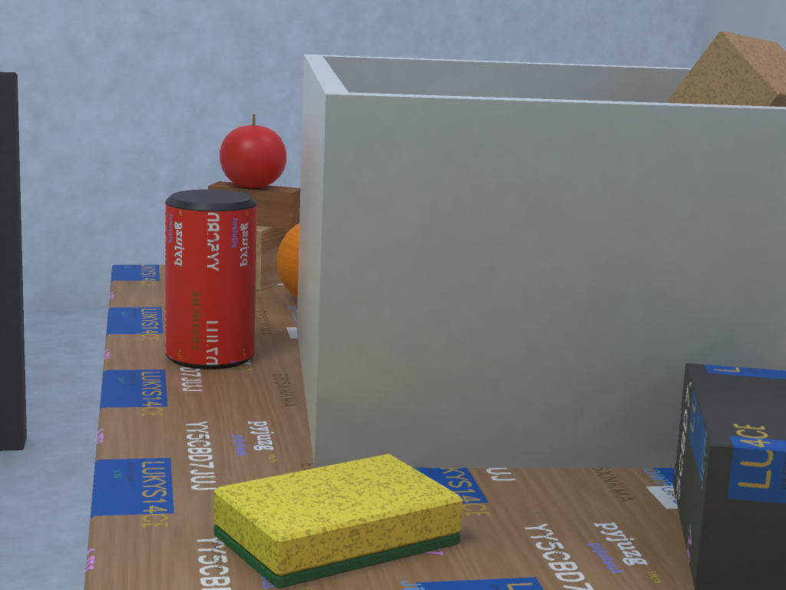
Distance of the sponge at 335,518 from the lens? Roughly is fine. Answer in a sentence. As far as I can tell, the sponge at 335,518 is 26 inches from the camera.
Tell me if the can at 210,278 is nearer to the camera than 20 inches. Answer yes or no. no
Quick sanity check: the point at 544,407 more than 60 inches out from the camera? Answer yes or no. no
Is the separation between the point at 528,280 and the camera under 20 inches? Answer yes or no. no
